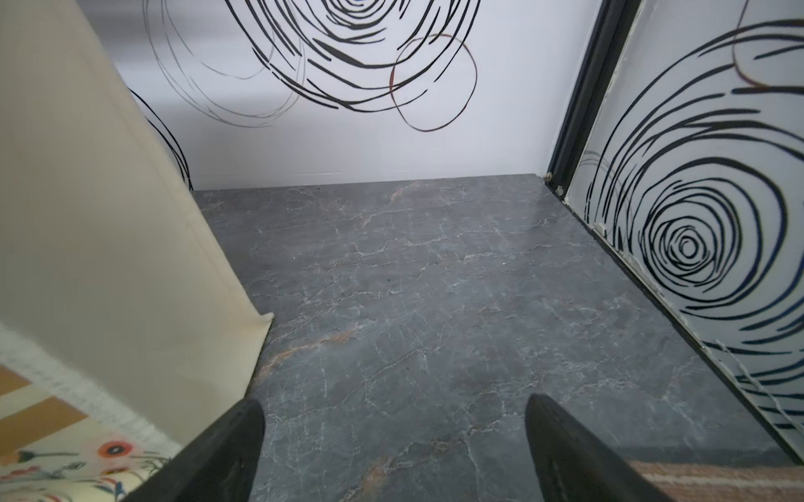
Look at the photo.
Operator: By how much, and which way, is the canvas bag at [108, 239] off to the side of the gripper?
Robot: 0.134m left.
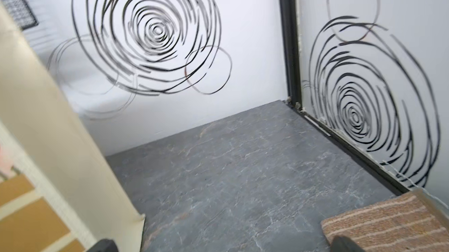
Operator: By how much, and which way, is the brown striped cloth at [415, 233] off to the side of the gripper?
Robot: 0.198m right.
